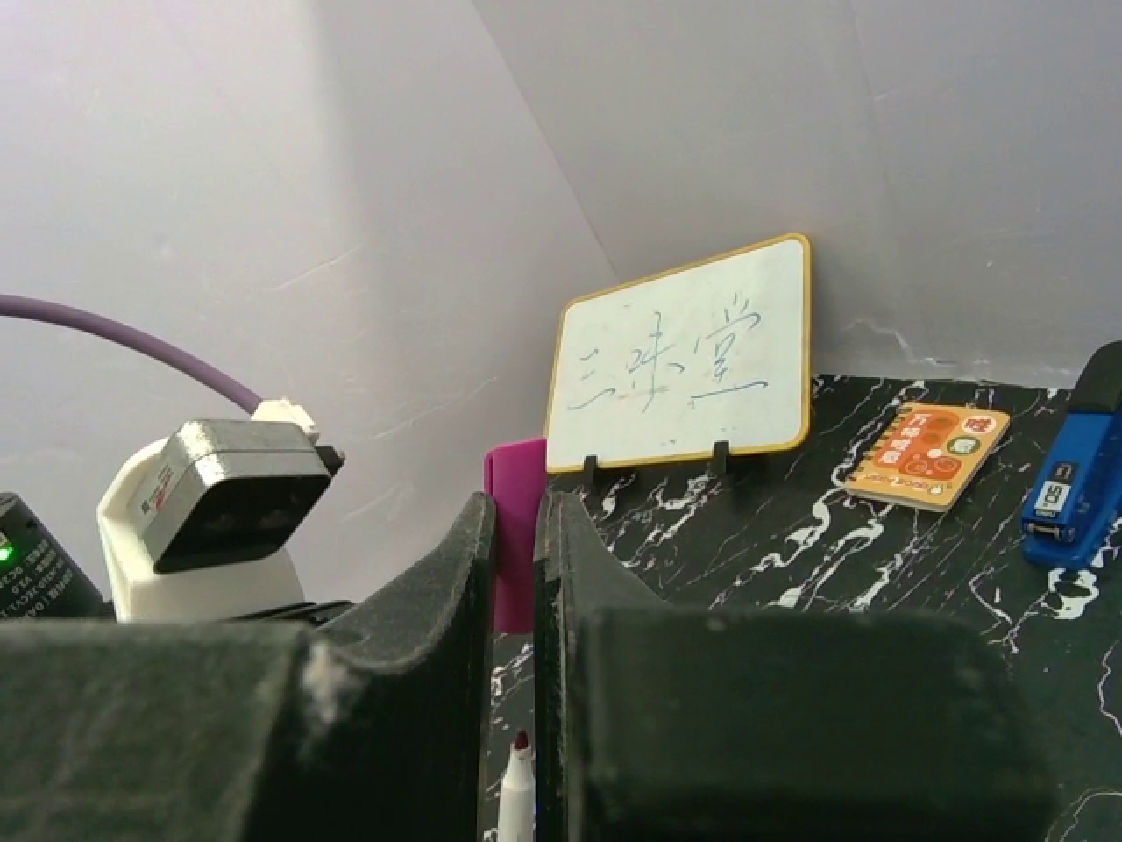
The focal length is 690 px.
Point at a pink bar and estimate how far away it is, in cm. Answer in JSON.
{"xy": [512, 465], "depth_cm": 14.4}
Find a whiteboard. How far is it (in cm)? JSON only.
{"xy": [679, 360], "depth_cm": 67.6}
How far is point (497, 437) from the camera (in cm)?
84.2
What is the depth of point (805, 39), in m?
0.521
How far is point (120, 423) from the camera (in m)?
0.648
